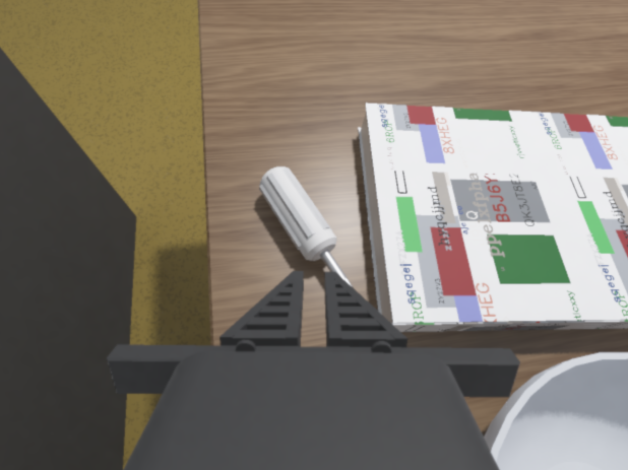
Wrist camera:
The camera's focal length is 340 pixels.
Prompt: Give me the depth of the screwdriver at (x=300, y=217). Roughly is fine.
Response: approx. 21 cm

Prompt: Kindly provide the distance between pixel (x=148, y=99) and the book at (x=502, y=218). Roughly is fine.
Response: approx. 113 cm

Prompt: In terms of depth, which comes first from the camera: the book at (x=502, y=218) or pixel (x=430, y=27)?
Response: the book at (x=502, y=218)

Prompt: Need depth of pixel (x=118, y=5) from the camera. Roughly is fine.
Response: approx. 123 cm

